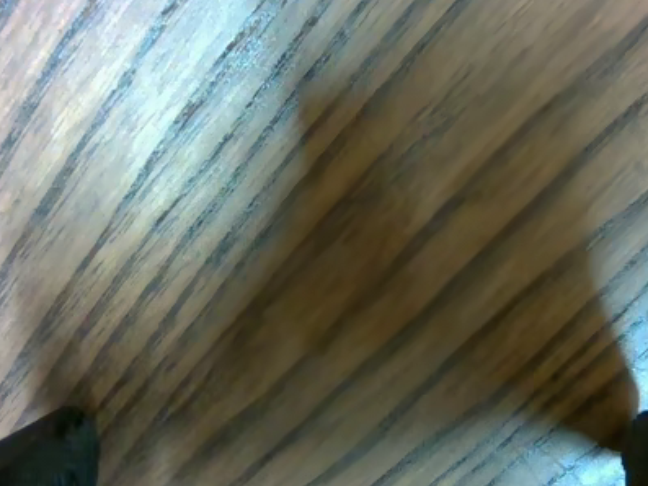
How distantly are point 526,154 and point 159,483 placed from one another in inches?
3.50

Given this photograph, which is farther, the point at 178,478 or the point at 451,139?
the point at 178,478

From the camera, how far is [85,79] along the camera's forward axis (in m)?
0.08

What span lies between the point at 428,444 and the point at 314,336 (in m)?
0.03

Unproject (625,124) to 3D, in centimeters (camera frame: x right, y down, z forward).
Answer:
(4.7, -1.8, 7.8)

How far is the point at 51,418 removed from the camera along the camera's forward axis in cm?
9.0

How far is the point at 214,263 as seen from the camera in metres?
0.09

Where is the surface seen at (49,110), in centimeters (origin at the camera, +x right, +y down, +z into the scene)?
(-4.2, -2.1, 8.5)

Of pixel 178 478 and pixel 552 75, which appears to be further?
pixel 178 478

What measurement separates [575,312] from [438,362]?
0.03 meters

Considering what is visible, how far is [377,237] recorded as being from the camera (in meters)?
0.09

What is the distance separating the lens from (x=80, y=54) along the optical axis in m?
0.08

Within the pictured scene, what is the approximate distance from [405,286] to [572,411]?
0.128ft

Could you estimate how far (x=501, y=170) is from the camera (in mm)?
81

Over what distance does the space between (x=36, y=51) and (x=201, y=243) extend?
0.123 ft

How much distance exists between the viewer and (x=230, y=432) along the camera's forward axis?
9.8cm

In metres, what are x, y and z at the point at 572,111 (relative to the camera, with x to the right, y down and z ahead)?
(0.038, -0.020, 0.078)

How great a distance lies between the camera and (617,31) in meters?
0.07

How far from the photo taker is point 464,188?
0.08 metres

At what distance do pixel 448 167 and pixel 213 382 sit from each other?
0.181 ft
